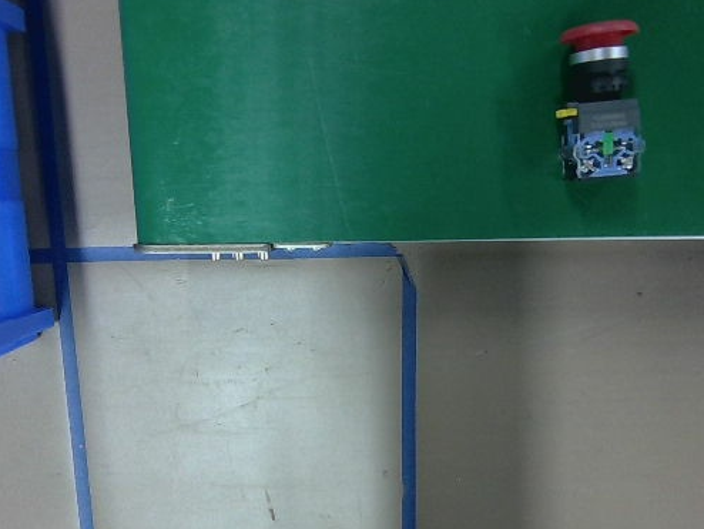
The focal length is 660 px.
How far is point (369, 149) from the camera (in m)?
0.372
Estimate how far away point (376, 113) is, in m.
0.369
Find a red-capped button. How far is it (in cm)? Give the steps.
Location: (610, 32)
Edges: (560, 40), (639, 29)
Size in the image = √((639 − 560)² + (40 − 29)²) = 80 px
Actual size ≈ 4.0 cm
Depth = focal length × actual size ÷ size in the image = 660 × 4.0 ÷ 80 = 33.0 cm
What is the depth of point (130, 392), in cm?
47.3
